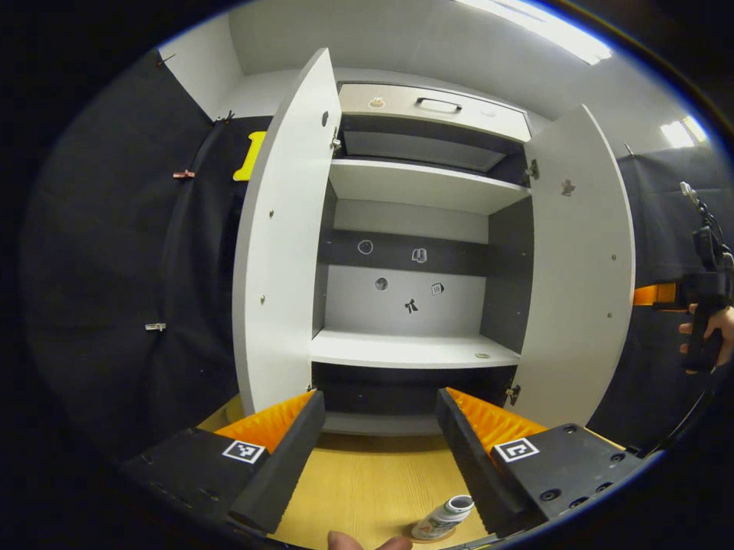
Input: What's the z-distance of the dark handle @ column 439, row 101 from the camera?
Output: ~43.6 cm
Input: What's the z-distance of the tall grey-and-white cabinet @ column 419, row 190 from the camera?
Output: ~60.2 cm
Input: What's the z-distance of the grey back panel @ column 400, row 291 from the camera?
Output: ~73.6 cm
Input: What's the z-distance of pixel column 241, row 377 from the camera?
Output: ~19.6 cm
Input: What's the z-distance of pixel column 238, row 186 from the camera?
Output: ~83.0 cm
